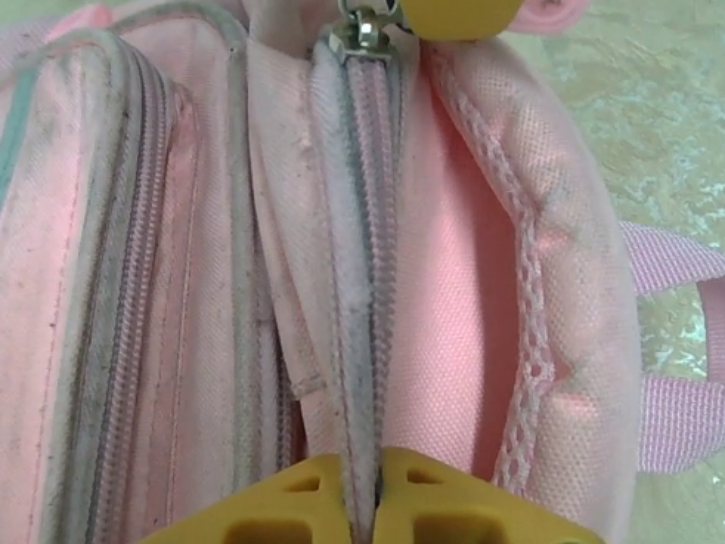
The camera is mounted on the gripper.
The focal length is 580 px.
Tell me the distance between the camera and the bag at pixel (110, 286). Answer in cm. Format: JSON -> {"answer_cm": 12.0}
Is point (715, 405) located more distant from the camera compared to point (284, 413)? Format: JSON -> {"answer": true}
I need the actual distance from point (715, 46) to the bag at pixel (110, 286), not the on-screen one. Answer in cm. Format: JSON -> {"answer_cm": 23.6}
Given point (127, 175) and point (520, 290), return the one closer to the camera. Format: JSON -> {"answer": "point (520, 290)"}
